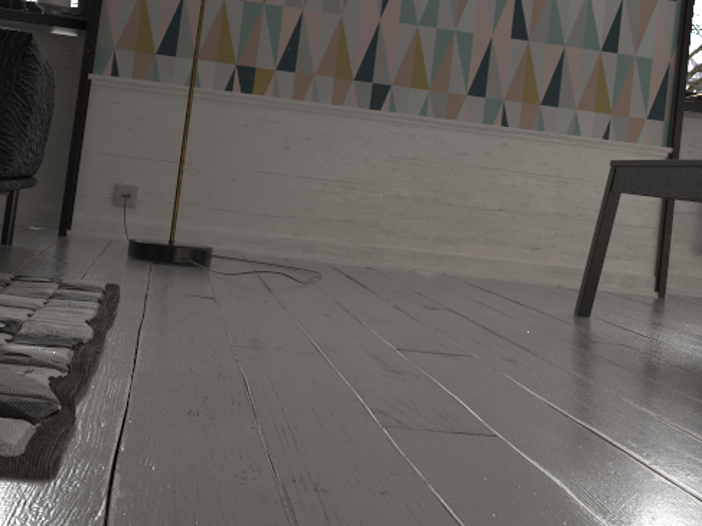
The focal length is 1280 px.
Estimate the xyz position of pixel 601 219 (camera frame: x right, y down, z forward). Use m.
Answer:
(0.72, -0.12, 3.64)

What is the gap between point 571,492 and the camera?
1.40 m

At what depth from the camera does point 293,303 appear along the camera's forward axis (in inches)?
124

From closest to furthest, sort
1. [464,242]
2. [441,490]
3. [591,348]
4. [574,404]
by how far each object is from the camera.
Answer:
1. [441,490]
2. [574,404]
3. [591,348]
4. [464,242]

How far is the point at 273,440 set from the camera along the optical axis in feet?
4.92

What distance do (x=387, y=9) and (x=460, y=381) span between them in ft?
9.77

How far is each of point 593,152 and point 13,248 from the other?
2.33 meters

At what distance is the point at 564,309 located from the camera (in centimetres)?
388

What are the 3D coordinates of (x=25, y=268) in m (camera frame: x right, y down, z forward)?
(-0.81, 0.01, 3.26)

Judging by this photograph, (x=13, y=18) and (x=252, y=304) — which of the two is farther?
(x=13, y=18)

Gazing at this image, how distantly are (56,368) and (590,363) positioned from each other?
1.25m

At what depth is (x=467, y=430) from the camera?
170cm

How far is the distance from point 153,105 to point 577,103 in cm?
165

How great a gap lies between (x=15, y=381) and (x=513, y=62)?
12.1 feet

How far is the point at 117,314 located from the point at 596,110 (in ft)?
9.74

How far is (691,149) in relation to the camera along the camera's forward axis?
538 centimetres

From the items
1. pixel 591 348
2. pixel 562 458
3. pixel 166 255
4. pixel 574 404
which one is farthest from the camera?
pixel 166 255

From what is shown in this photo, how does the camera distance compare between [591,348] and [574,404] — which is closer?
[574,404]

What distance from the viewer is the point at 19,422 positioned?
132 centimetres

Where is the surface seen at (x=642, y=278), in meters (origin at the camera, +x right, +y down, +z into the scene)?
(1.16, 0.06, 5.07)

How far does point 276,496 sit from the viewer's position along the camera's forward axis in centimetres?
123

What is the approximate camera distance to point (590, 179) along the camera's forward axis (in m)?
5.03

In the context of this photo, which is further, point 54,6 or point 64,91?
point 64,91
